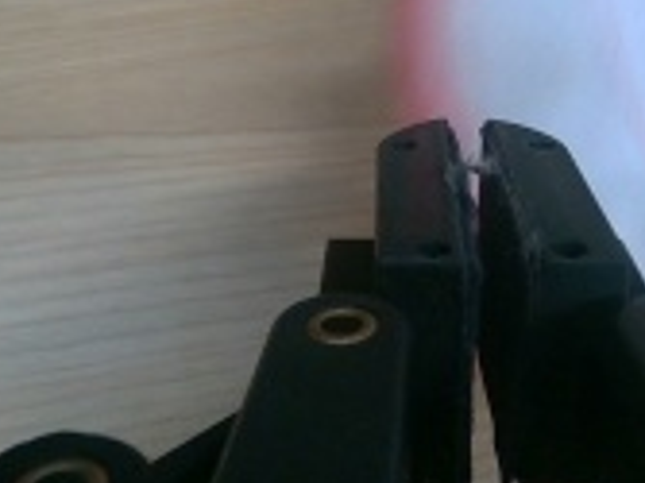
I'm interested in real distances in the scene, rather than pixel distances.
**Question:** Can you estimate how far the point at <83, 372> is from the point at <202, 202>? Roughly is fine. Reply in plain English.
**Answer:** The distance is about 3 cm.

**Question:** What's the range from the camera to the point at <202, 202>? Roughly is fine. Reply in plain English.
**Answer:** Approximately 14 cm.

**Question:** What's the camera depth reading for the point at <249, 67>? Roughly is fine. Reply in plain English.
**Answer:** The point at <249, 67> sits about 15 cm away.

**Question:** From this vantage point, how far off is the point at <83, 372>? Roughly is fine. Reply in plain English.
**Answer:** 13 cm, roughly.

**Question:** quick q: the point at <102, 256> under 20 cm from the cam? True or false?
**Answer:** True

